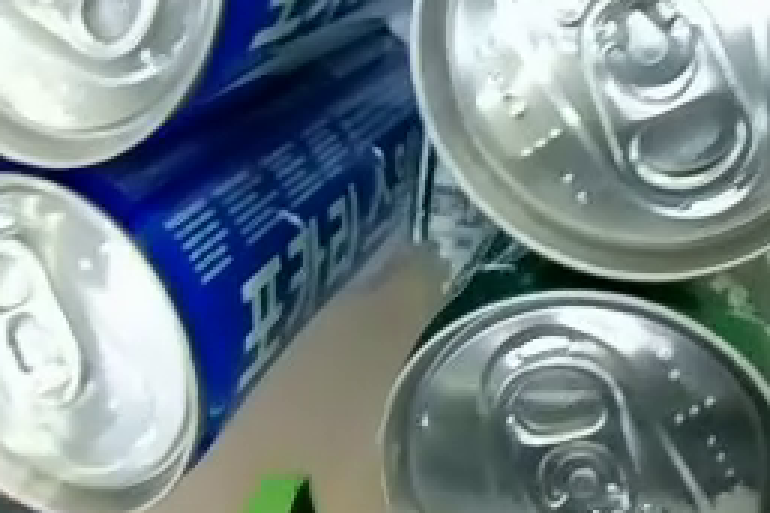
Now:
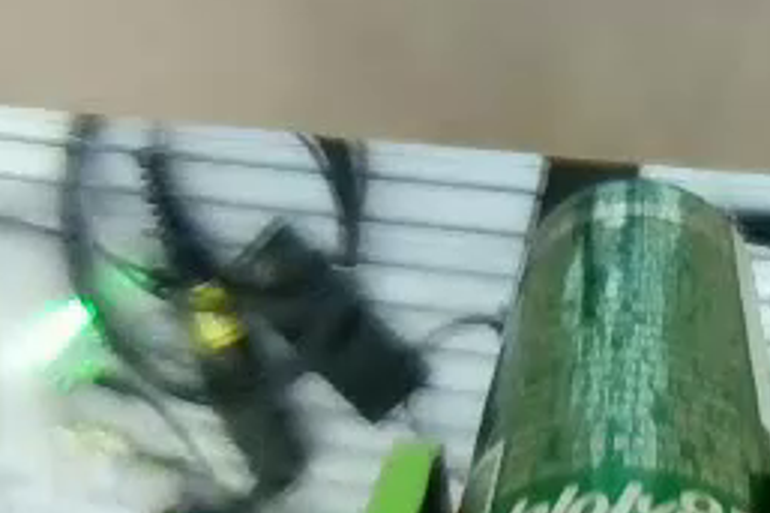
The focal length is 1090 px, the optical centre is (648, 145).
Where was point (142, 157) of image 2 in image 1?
out of view
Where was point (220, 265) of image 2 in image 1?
out of view
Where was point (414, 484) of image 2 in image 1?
on the gripper
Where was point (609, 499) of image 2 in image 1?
moved
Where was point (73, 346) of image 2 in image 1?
out of view
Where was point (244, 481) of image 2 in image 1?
out of view
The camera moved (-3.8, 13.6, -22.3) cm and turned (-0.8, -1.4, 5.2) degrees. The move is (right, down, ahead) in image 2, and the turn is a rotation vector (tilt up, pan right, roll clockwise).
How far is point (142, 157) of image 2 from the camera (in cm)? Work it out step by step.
Same point in image 1: out of view, so can't triangulate
Depth ≈ 69.2 cm
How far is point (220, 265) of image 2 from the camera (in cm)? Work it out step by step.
Same point in image 1: out of view, so can't triangulate
Depth ≈ 72.1 cm
